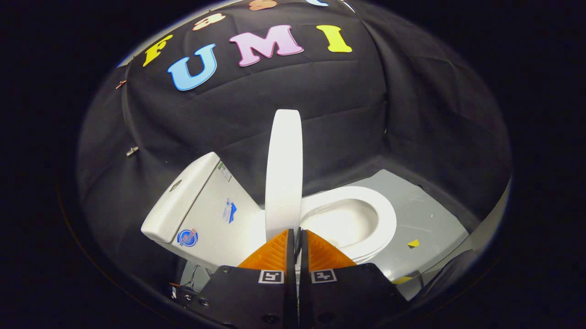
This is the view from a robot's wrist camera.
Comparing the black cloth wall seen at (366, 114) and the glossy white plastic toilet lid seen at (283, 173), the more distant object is the black cloth wall.
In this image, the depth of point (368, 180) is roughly 95.3 cm.
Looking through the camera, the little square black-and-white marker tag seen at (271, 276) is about 6.0 cm away.
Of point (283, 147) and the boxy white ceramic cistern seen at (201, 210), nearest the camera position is point (283, 147).
